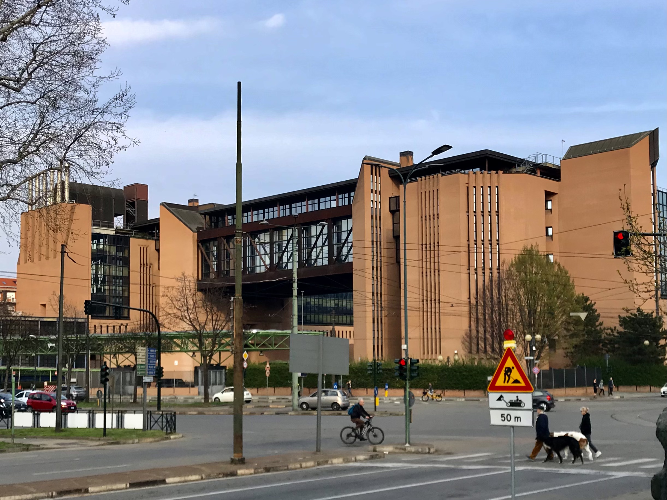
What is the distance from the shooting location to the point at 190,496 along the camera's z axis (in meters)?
15.1

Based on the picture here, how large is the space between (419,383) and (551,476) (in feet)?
185

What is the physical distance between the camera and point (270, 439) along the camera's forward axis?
101 ft

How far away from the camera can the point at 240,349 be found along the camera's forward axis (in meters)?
20.0

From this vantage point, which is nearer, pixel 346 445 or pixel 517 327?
pixel 346 445

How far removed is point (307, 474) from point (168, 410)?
39.5 meters

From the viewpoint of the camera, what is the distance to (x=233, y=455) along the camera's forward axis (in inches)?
825

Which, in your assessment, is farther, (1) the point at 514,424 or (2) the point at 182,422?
(2) the point at 182,422

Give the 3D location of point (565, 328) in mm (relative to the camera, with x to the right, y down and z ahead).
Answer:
(20279, 6883, 71688)

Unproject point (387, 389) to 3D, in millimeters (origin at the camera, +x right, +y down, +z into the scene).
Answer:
(4975, 12813, 75125)

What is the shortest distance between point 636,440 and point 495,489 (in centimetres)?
1416

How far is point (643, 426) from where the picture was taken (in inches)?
1378

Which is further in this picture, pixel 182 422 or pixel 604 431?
pixel 182 422

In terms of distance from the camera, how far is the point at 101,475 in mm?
18094

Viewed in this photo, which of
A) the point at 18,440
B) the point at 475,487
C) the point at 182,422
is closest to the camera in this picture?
the point at 475,487

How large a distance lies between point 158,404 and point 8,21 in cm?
2973

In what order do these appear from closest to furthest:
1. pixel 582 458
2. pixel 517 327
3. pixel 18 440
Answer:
1. pixel 582 458
2. pixel 18 440
3. pixel 517 327

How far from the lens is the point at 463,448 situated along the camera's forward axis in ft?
86.0

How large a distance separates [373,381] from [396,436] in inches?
1835

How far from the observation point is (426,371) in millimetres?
73250

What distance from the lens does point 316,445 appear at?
78.8 ft

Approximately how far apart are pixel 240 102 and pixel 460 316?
201ft

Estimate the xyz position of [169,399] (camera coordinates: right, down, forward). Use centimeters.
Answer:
(-1549, 1411, 7744)
